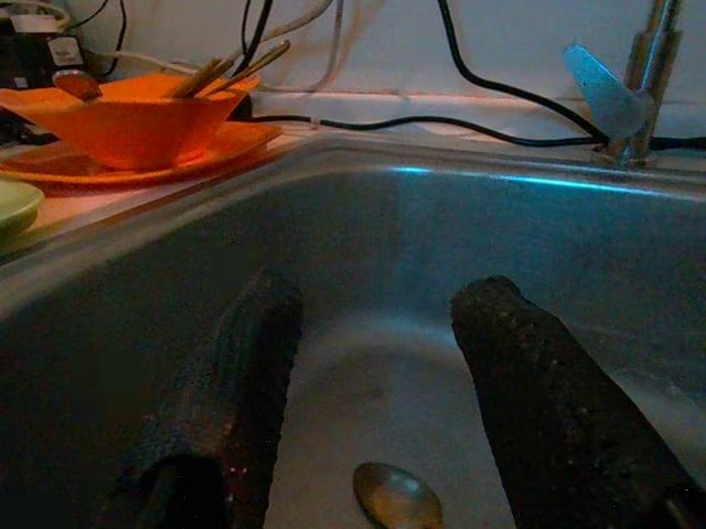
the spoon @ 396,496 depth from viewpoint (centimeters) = 29
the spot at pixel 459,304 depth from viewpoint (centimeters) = 10
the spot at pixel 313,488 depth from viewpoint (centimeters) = 29
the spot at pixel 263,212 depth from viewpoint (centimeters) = 33
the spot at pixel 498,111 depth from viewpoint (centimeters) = 39
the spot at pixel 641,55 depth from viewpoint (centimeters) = 30
